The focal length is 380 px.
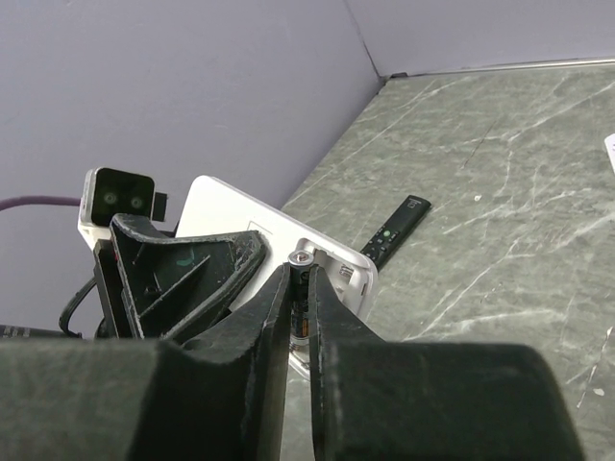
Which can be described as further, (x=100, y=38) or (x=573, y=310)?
(x=100, y=38)

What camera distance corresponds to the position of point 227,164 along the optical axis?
65.1 centimetres

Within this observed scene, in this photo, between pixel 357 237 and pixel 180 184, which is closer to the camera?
pixel 357 237

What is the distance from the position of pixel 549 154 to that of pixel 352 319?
50.8 cm

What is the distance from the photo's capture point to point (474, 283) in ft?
1.391

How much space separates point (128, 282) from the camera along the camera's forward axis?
20.7cm

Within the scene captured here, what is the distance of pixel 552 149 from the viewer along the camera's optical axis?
0.491 meters

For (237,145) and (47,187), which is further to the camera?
(237,145)

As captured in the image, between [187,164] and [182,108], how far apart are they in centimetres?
8.7

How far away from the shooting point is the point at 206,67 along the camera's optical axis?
1.942ft

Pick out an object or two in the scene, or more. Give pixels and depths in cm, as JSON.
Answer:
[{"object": "slim remote", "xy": [396, 229], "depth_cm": 51.5}, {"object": "battery", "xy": [302, 261], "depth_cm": 14.0}]

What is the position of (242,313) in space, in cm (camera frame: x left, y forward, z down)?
(1.8, 9.7, 2.2)

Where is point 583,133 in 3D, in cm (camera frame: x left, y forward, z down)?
(-34.7, 48.2, -12.3)

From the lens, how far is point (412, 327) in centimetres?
42.5

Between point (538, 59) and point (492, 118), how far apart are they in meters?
0.150

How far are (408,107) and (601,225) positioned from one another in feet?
1.343

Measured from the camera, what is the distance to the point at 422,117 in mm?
671

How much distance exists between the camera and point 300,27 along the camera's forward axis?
0.693 metres
